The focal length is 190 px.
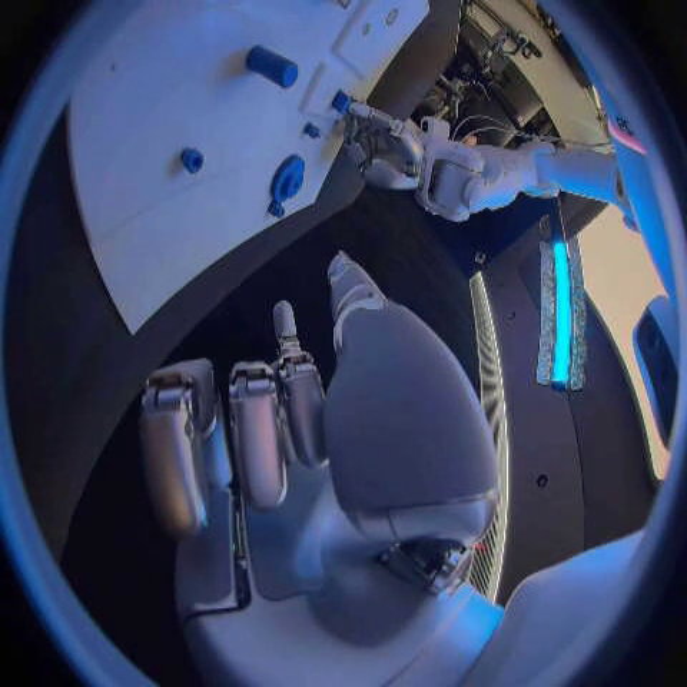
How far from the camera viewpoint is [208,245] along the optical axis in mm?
177

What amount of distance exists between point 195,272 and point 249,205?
9.2 cm

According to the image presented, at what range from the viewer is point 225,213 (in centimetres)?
17.2

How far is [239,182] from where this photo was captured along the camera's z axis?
0.522 ft

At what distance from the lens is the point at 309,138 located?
0.652 ft

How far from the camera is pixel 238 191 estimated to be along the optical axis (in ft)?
0.546

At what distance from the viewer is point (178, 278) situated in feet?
0.526

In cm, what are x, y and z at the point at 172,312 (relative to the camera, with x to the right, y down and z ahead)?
(-20.8, -2.9, 18.7)

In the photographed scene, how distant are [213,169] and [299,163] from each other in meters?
0.127

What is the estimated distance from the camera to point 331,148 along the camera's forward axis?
25.9 centimetres

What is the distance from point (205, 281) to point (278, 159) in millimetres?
158

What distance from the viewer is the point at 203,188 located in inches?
4.89

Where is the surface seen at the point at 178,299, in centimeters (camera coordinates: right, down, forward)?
(-19.8, -4.1, 18.7)

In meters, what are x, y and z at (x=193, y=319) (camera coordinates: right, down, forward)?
(-0.215, -0.025, 0.238)

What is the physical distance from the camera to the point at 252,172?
16.6 centimetres

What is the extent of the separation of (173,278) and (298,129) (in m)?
0.193
